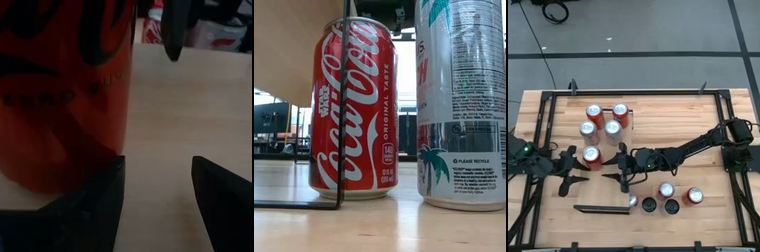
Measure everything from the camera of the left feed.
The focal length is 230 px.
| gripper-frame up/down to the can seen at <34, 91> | 4.3 centimetres up. |
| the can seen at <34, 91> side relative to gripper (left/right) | Left. |
